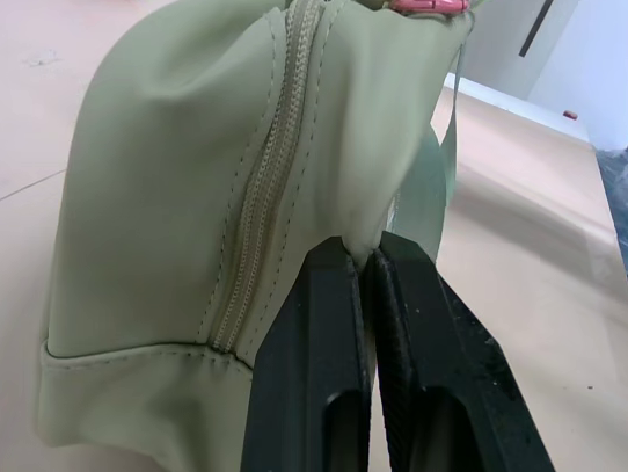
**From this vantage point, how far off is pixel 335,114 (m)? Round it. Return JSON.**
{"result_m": 0.10}

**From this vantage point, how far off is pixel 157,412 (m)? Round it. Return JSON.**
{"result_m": 0.13}

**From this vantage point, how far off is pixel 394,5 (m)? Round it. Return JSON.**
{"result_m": 0.12}

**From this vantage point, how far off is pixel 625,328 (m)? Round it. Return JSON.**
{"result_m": 0.30}

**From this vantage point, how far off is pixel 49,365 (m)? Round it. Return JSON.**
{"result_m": 0.12}

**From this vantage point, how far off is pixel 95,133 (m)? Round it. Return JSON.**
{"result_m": 0.10}

